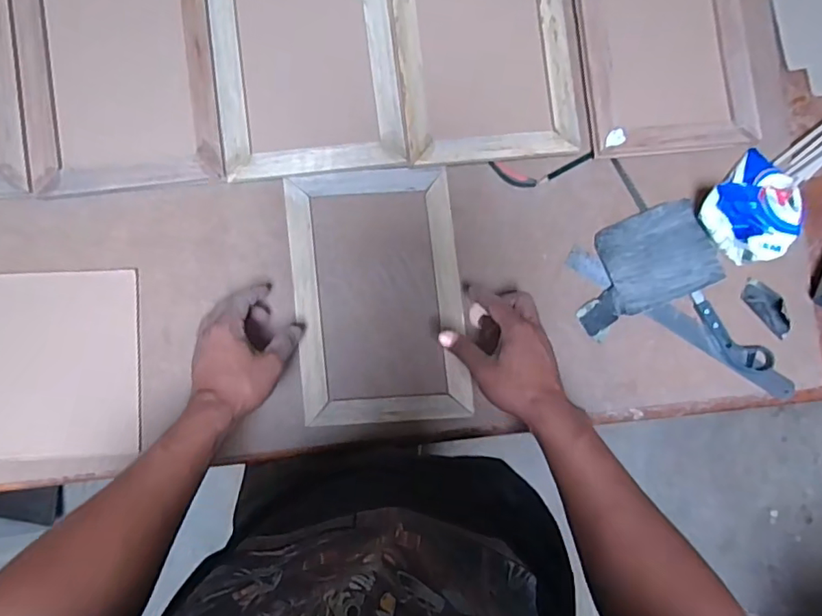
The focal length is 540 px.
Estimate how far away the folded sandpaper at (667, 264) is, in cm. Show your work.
Edge pixels: (610, 291), (718, 250)
Real size ≈ 14.1 cm
Size in the image = √((718 − 610)² + (291 − 250)²) = 116 px
Depth = focal length × real size / size in the image = 540 × 14.1 / 116 = 65.6 cm
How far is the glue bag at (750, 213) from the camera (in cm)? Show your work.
Edge pixels: (790, 176), (721, 252)
Real size ≈ 12.3 cm
Size in the image = √((790 − 721)² + (252 − 176)²) = 103 px
Depth = focal length × real size / size in the image = 540 × 12.3 / 103 = 64.5 cm
